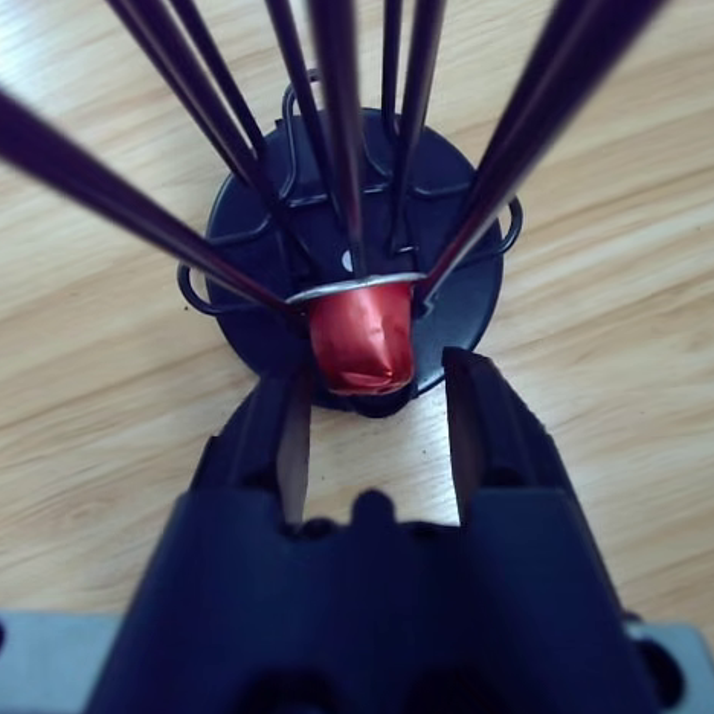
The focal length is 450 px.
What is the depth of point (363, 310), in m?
0.111
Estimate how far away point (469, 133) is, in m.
0.174
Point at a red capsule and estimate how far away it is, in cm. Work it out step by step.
Pixel: (365, 336)
Endpoints: (359, 282), (373, 394)
Size in the image = sqrt((373 - 359)^2 + (394 - 282)^2) = 113 px
Actual size ≈ 2.8 cm
Depth = focal length * actual size / size in the image = 450 * 2.8 / 113 = 11.2 cm
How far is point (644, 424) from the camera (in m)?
0.178
